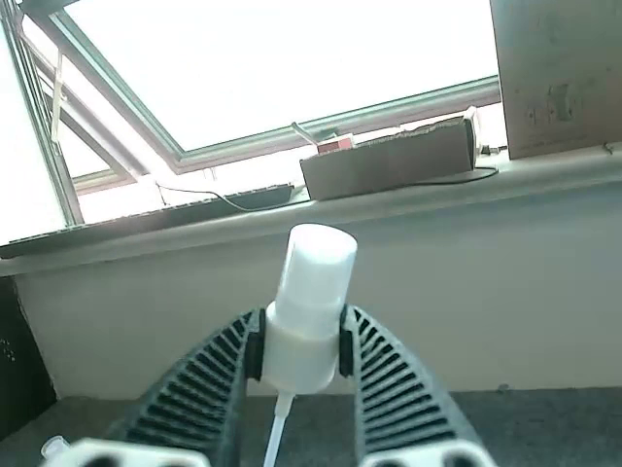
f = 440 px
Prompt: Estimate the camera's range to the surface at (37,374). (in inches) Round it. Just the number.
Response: 29

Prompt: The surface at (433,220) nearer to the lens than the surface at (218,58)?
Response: Yes

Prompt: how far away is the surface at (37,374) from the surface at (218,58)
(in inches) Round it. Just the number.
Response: 24

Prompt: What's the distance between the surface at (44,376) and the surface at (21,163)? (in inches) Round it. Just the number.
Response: 14

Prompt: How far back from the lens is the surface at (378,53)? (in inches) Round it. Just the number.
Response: 29

